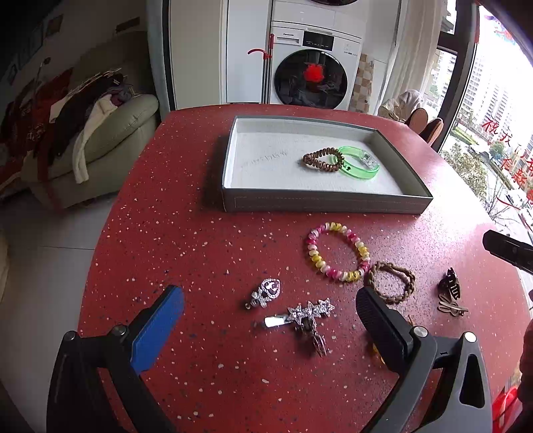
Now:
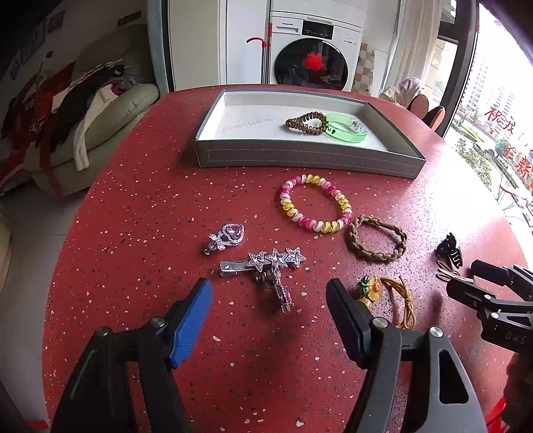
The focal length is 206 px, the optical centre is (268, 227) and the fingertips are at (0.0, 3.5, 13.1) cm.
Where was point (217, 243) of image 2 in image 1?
[259, 301]
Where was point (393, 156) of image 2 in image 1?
[405, 198]
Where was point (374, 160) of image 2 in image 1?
[389, 202]
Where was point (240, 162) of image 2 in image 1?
[265, 207]
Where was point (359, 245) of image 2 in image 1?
[376, 291]
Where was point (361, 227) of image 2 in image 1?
[378, 272]
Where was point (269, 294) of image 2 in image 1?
[306, 341]
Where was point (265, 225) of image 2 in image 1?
[297, 276]
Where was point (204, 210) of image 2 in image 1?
[237, 262]
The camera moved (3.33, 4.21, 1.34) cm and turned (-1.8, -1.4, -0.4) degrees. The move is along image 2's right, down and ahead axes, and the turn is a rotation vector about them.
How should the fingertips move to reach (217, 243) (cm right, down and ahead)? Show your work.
Match in image 1: (259, 301)
Lens distortion: small
Without the rotation = (259, 301) rotated by (1.8, 1.4, 0.4) degrees = (264, 294)
Parallax in y = 294 - 243 = 51 px
Pixels from centre = 294 - 227 = 67 px
Depth = (focal length · move down - pixels from centre · move ahead) / parallax = (206 · 4.21 - 67 · 1.34) / 51 = (867.26 - 89.78) / 51 = 777.48 / 51 = 15.2 cm
Right of the camera = (x - centre x) · depth / focal length = (217 - 268) · 15.2 / 206 = -3.8 cm
Down from the camera = (y - centre y) · depth / focal length = (243 - 227) · 15.2 / 206 = 1.2 cm
Offset = (right, down, depth) - fingertips = (-3.8, 1.2, 15.2) - (0.0, 3.5, 13.1) = (-3.8, -2.3, 2.1) cm
Between the fingers? no
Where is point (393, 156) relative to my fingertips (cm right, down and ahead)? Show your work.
Match in image 1: (405, 198)
Lens distortion: too large to triangulate
Depth ≈ 20.3 cm
Right of the camera ≈ 14.9 cm
Down from the camera ≈ -8.5 cm
Offset = (right, down, depth) - fingertips = (14.9, -8.5, 20.3) - (0.0, 3.5, 13.1) = (14.9, -12.0, 7.2) cm
Between the fingers? no
